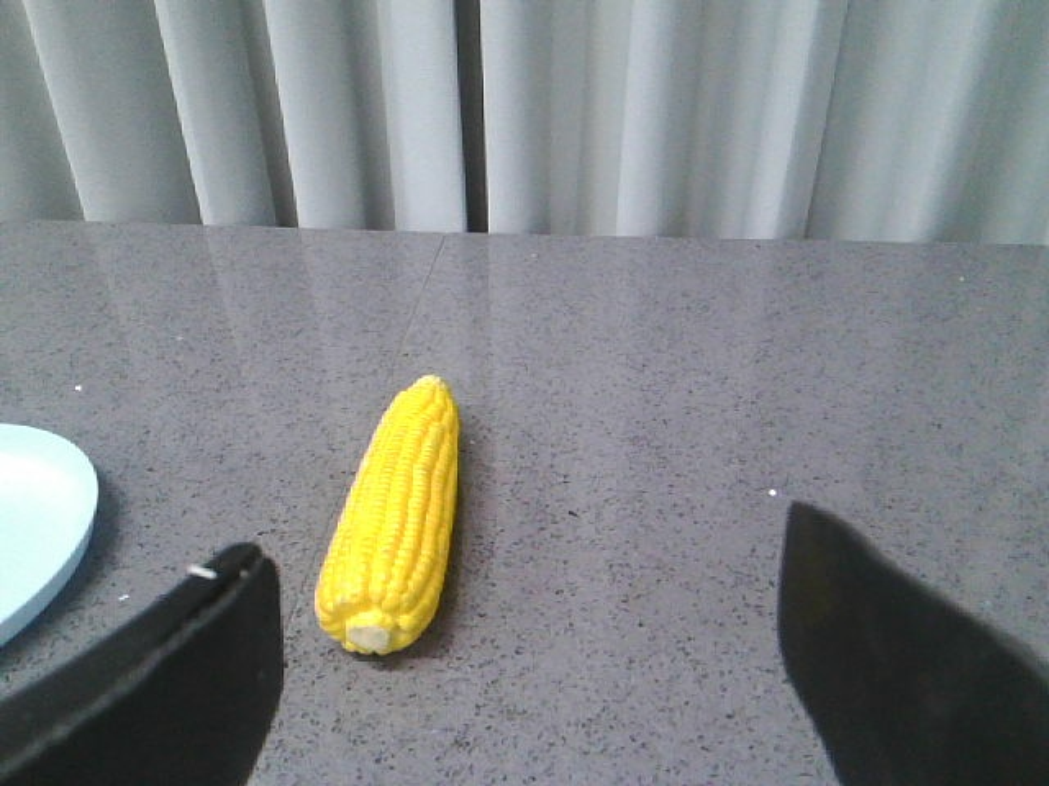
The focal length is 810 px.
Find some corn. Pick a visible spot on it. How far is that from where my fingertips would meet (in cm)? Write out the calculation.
Where the fingertips would meet: at (540, 595), depth: about 11.7 cm
Corn: at (384, 565), depth: about 32.5 cm
Forward = object depth - fingertip depth = 32.5 - 11.7 = 20.8 cm
Right of the fingertips: about -5.7 cm
Down from the fingertips: about 4.5 cm
Straight-line distance = sqrt(forward^2 + right^2 + down^2) = sqrt(20.8^2 + (-5.7)^2 + 4.5^2) = 22.0 cm
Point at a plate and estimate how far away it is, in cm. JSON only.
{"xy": [49, 483], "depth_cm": 42.2}
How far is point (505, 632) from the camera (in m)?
0.353
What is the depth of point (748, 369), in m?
0.530
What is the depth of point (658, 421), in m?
0.482
